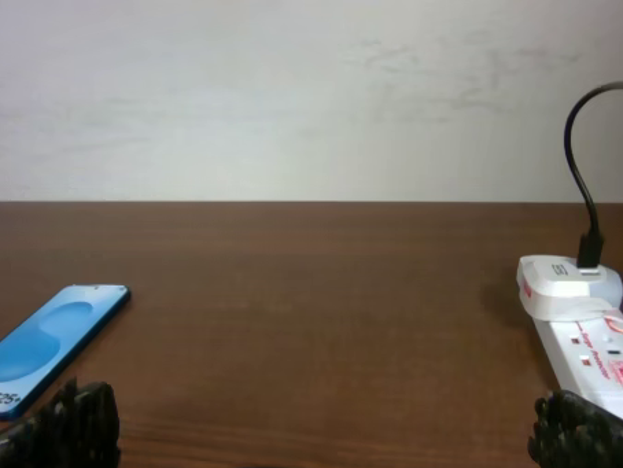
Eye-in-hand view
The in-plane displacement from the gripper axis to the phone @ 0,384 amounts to 25.2 centimetres left and 16.2 centimetres down.
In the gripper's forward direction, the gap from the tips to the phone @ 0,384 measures 18.5 centimetres.
